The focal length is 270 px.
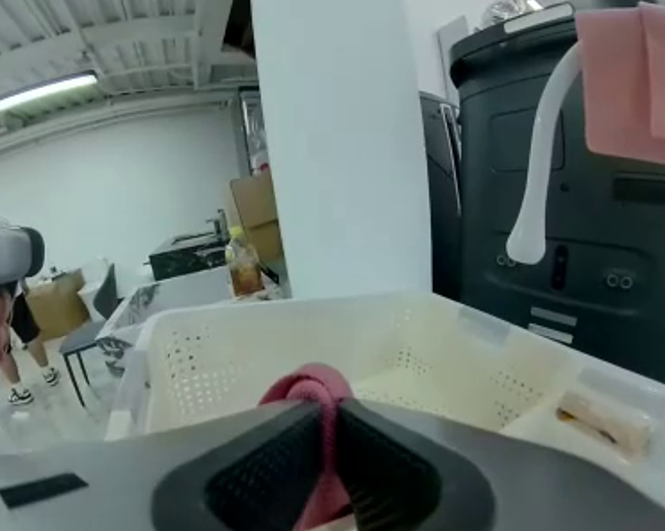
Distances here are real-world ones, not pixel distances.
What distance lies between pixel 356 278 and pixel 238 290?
1.083 ft

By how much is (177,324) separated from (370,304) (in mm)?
246

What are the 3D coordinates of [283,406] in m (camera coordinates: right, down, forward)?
(-0.019, 0.055, 0.097)

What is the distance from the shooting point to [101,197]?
2.810m

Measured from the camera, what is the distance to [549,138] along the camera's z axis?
0.477 feet

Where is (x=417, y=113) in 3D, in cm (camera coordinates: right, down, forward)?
(15.6, -28.1, 44.8)

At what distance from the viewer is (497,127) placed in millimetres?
474

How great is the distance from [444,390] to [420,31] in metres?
2.172

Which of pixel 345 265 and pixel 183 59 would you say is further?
pixel 183 59

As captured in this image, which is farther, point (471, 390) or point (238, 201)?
point (238, 201)

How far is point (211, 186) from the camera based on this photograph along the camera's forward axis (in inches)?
132.65

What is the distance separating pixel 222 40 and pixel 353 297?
296.1cm

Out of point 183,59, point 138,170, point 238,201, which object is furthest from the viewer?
point 138,170

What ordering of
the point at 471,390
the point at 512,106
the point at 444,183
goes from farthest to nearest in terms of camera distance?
the point at 444,183 → the point at 512,106 → the point at 471,390

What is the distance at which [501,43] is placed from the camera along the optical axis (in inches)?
14.44

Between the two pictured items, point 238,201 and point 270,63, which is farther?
point 238,201

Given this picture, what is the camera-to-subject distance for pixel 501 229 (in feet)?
1.725

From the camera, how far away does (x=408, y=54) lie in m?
0.415

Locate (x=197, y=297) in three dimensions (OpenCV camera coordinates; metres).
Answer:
(-0.493, 0.116, 0.922)

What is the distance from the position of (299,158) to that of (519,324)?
585 millimetres

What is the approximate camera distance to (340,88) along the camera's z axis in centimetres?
41.7

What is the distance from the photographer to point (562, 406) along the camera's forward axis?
0.688 ft

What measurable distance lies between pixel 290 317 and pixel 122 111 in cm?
403.3
